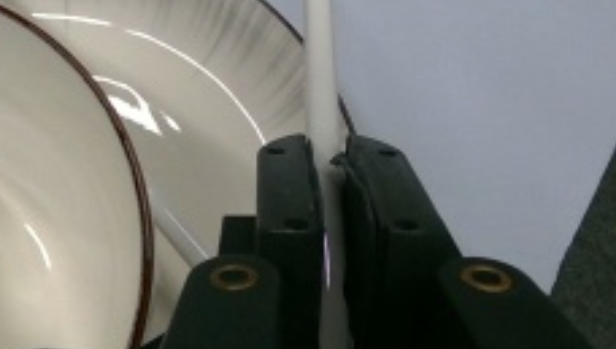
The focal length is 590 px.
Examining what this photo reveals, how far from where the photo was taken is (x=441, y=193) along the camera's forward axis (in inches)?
7.99

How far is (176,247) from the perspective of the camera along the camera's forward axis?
173mm

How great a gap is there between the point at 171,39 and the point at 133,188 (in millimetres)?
94

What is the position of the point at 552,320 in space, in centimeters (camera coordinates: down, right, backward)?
(1.6, 2.6, -6.5)

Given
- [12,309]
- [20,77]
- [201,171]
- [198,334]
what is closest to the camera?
[198,334]

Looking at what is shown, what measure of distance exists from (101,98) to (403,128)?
122 millimetres

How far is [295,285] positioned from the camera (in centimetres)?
7.9

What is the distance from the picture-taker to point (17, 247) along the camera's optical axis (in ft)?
0.533

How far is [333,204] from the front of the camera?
10.5 centimetres

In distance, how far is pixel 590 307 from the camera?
0.894 m

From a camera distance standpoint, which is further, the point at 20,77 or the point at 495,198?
the point at 495,198

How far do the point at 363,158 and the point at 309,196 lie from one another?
1.6 cm

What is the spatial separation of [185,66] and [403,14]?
0.087 metres

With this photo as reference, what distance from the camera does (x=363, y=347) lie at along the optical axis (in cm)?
8.4

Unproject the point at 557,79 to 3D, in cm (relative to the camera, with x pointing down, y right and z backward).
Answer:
(-3.6, 9.4, -22.6)

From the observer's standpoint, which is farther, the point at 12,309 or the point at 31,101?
the point at 12,309

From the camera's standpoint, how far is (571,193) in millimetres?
212

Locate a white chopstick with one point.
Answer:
(320,60)
